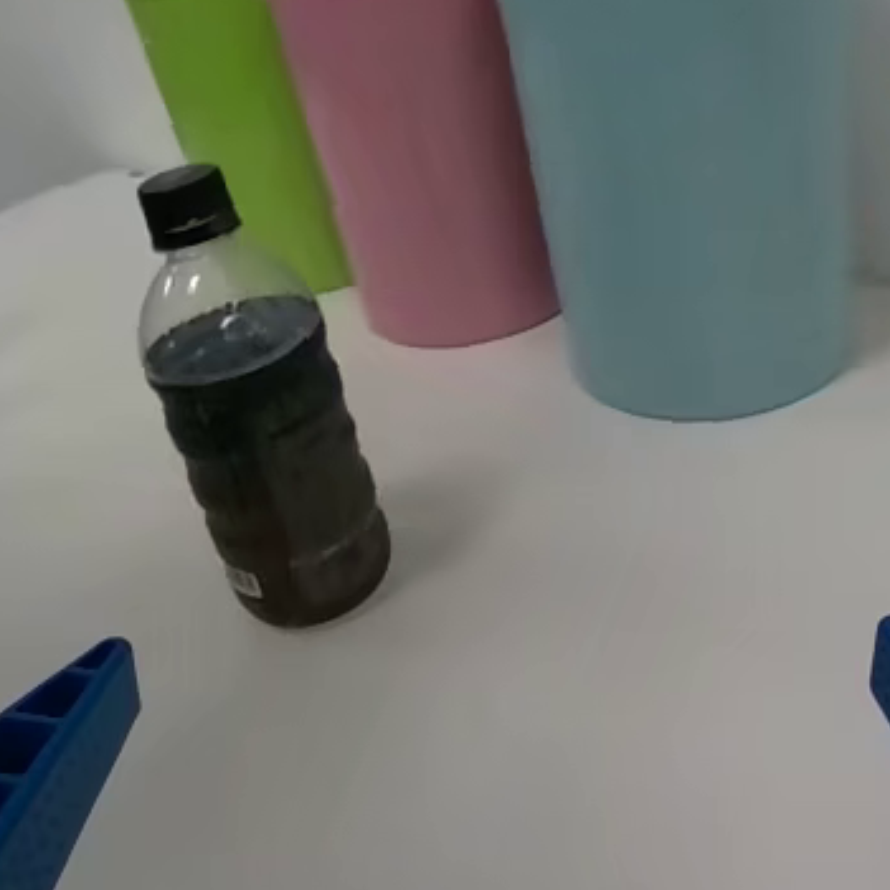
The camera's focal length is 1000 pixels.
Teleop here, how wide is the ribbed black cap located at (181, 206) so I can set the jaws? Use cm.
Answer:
Best guess: 2.9cm.
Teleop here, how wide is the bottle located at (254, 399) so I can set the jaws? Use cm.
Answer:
Best guess: 6.5cm.
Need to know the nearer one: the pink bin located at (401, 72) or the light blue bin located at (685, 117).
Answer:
That would be the light blue bin.
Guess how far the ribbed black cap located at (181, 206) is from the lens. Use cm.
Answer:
33.7cm, roughly.
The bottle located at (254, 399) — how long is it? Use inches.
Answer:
I make the bottle located at (254, 399) about 7.2in.
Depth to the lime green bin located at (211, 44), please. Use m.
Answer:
I'd estimate 0.615m.
